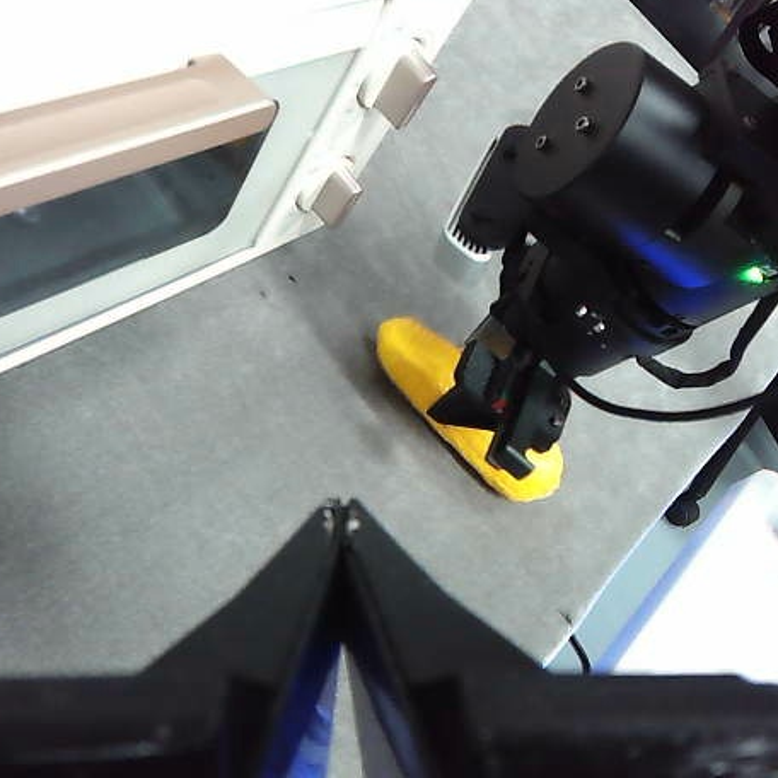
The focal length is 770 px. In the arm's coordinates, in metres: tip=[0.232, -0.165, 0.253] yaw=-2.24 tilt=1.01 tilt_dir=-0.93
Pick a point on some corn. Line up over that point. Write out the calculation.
Corn: pixel (439, 394)
Where the gripper would land: (117, 765)
Gap right in the image ~ 0.139 m
Gap up in the image ~ 0.184 m
Image right, in the arm's axes = (cos(yaw), sin(yaw)) = (cos(-2.24), sin(-2.24)) = (-0.620, -0.784)
Image up, in the arm's axes = (-sin(yaw), cos(yaw)) = (0.784, -0.620)
Move = gap right * image right + gap up * image up = 0.139 * (-0.620, -0.784) + 0.184 * (0.784, -0.620) = (0.058, -0.223) m
New position = tip + move = (0.232, -0.165) + (0.058, -0.223) = (0.290, -0.388) m
Length of the move = sqrt(0.058**2 + (-0.223)**2) = 0.230 m
Already lined up (within 0.02 m)? 0.230 >= 0.02, so no
